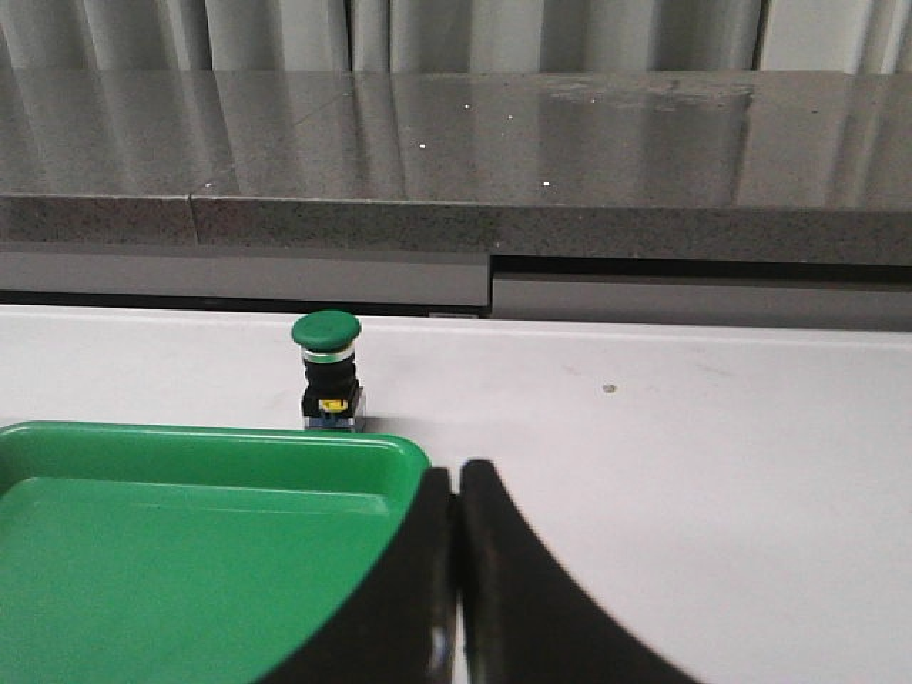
Question: How far are the pincers' tips from the green tray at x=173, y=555, in millimeters?
Answer: about 275 millimetres

Question: my fingertips and the green button, less than 200 millimetres apart?
Answer: nope

